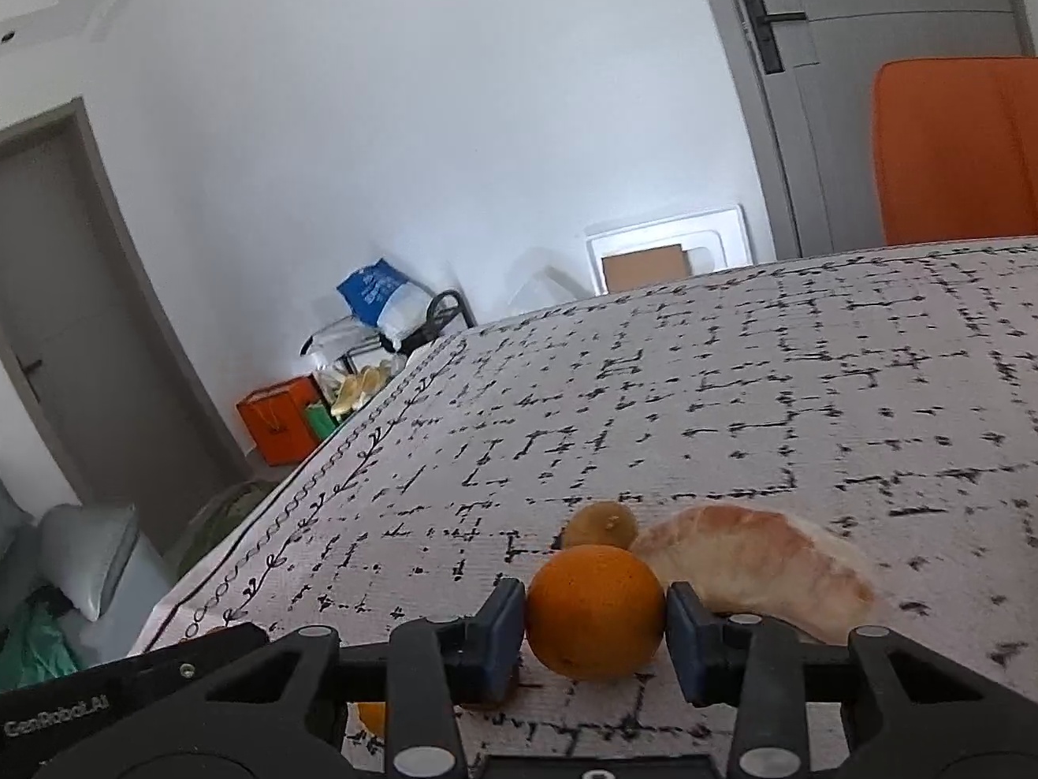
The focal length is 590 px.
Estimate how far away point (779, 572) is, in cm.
17.0
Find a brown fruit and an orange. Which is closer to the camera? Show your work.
Brown fruit: pixel (610, 523), depth ≈ 20.0 cm
Orange: pixel (597, 605), depth ≈ 12.3 cm
Comparison: 12.3 < 20.0
Closer: orange
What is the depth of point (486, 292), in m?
1.861
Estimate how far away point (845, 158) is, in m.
1.335
